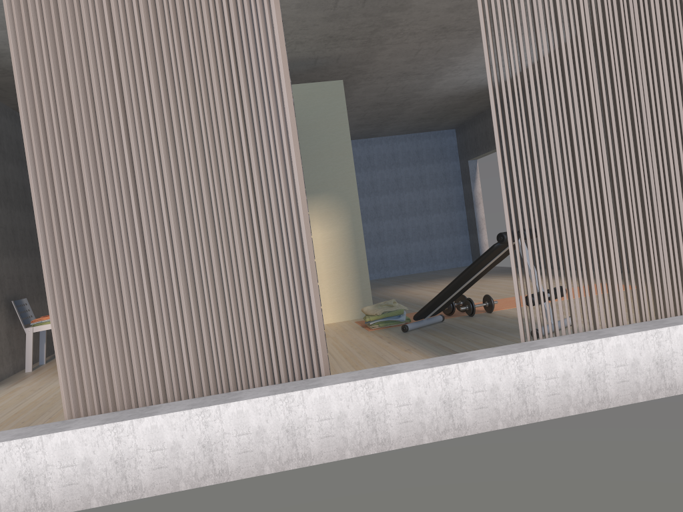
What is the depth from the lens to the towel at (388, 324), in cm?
560.3
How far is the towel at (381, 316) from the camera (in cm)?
556.3
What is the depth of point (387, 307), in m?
5.522
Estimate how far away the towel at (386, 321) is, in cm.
559.8
